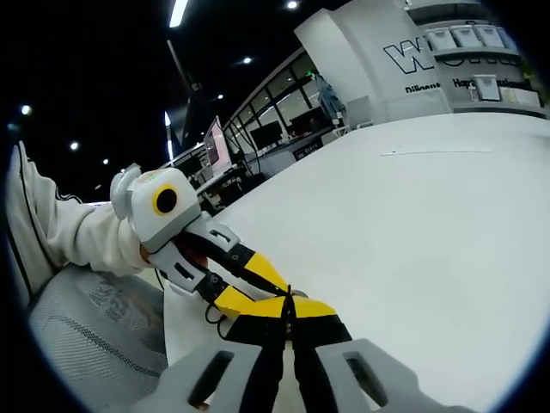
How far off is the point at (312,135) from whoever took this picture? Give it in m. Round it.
The point at (312,135) is at a depth of 2.2 m.
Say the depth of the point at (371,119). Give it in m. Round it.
The range from the camera to the point at (371,119) is 1.9 m.
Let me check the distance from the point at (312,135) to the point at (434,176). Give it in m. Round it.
The Euclidean distance from the point at (312,135) to the point at (434,176) measures 2.2 m.
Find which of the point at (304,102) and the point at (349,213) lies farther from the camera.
Looking at the point at (304,102) and the point at (349,213), the one further back is the point at (304,102).
